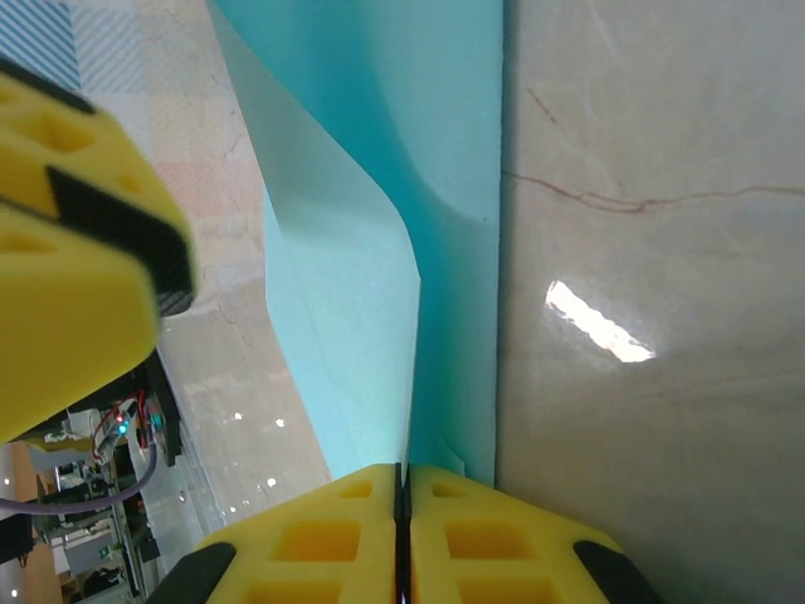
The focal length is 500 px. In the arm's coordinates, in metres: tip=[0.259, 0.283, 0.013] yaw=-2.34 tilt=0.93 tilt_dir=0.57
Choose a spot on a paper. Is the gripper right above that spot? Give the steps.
Paper: at (370, 97)
Going straight down, the gripper lands at: (436, 474)
Offset right in the picture ~ -0.014 m
Offset up in the picture ~ 0.071 m
Picture right, in the arm's axes = (cos(yaw), sin(yaw)) = (cos(-2.34), sin(-2.34)) = (-0.696, -0.718)
Picture up, in the arm's axes = (-sin(yaw), cos(yaw)) = (0.718, -0.696)
Move = offset right * picture right + offset up * picture up = -0.014 * (-0.696, -0.718) + 0.071 * (0.718, -0.696) = (0.061, -0.039) m
New position = tip + move = (0.259, 0.283) + (0.061, -0.039) = (0.320, 0.244) m
Distance to move = sqrt(0.061**2 + (-0.039)**2) = 0.072 m
Lined up (within 0.02 m)? 0.072 >= 0.02, so no
